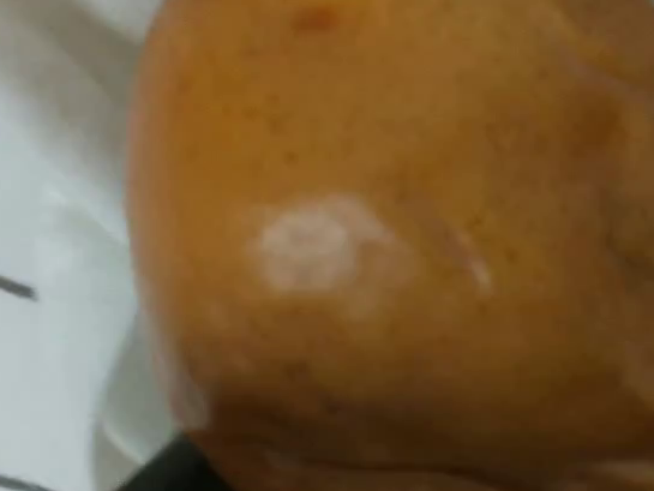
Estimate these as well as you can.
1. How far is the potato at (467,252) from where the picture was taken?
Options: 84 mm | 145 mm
84 mm
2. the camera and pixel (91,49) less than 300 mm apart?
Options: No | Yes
Yes
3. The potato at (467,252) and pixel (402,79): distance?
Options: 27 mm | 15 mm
15 mm
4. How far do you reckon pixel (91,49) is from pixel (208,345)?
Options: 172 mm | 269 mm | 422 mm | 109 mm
109 mm
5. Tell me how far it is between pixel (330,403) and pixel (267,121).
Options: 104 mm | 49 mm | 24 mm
24 mm
